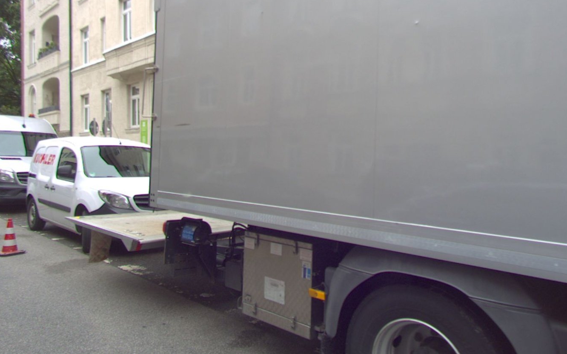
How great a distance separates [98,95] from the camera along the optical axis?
21663 millimetres

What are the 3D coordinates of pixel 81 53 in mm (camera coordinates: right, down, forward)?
(-11197, -6720, 23436)

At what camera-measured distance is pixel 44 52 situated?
88.3ft

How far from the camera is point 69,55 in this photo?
2443 centimetres

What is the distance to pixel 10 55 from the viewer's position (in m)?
44.8

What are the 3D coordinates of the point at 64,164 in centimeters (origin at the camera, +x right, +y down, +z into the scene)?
(-373, -24, 733)

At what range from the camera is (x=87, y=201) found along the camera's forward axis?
6226mm

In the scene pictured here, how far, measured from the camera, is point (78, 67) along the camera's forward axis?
2353 cm

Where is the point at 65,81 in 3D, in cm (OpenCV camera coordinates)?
(-1284, -553, 2502)

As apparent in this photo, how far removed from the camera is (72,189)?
6691mm

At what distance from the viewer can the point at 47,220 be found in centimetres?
764

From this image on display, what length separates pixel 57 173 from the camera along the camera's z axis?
21.6ft
